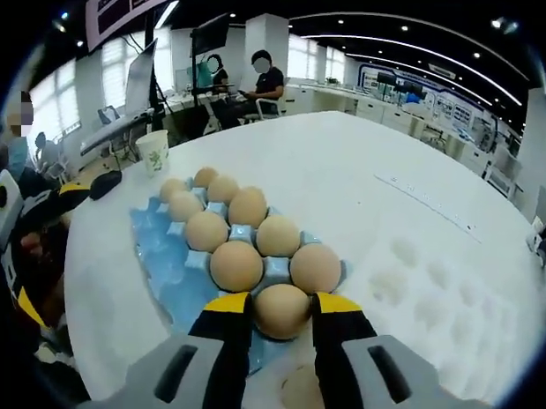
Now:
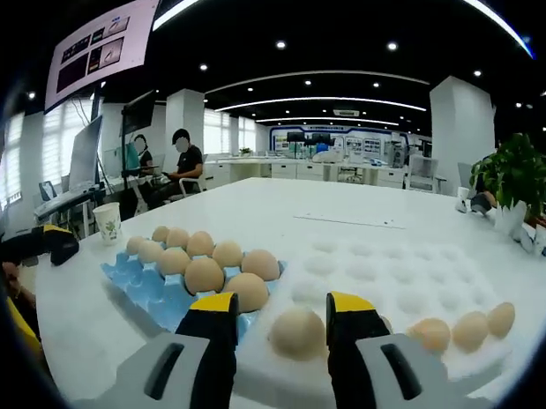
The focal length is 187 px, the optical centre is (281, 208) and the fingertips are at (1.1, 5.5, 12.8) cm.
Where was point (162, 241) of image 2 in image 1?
[204, 188]
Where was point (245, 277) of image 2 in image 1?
[285, 290]
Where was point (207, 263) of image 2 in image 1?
[241, 252]
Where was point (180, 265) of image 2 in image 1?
[211, 240]
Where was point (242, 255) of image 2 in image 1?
[297, 244]
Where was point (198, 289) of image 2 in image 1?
[222, 284]
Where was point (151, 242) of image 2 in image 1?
[185, 195]
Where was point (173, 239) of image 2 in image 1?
[216, 189]
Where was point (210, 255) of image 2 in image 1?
[256, 228]
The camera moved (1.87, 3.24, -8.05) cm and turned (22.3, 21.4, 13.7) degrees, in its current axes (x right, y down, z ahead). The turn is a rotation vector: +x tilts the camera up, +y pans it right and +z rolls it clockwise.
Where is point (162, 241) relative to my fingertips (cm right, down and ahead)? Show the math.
Same point in image 1: (204, 188)
Lens distortion: too large to triangulate
Depth ≈ 24.1 cm
Right of the camera ≈ -18.3 cm
Down from the camera ≈ 5.2 cm
From the fingertips = (right, down, depth) − fingertips = (-18.3, 5.2, 24.1) − (1.1, 5.5, 12.8) = (-19.4, -0.3, 11.3) cm
Would the fingertips close on that exact spot? no
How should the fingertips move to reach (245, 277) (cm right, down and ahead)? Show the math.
Same point in image 1: (285, 290)
Lens distortion: small
Corrected for the turn = (285, 290) rotated by (-22.3, -21.4, -13.7) degrees = (240, 415)
Disparity in y = 415 − 277 = 138 px
Pixels from centre = 415 − 208 = 207 px
Depth = (focal length × move down − pixels from centre × move ahead) ÷ disparity = (187 × 3.24 − 207 × (-8.05)) ÷ 138 = (605.88 − (-1666.35)) ÷ 138 = 2272.23 ÷ 138 = 16.5 cm
Right of the camera ≈ -3.4 cm
Down from the camera ≈ 6.5 cm
From the fingertips = (right, down, depth) − fingertips = (-3.4, 6.5, 16.5) − (1.1, 5.5, 12.8) = (-4.5, 1.0, 3.7) cm
Would the fingertips close on that exact spot? no
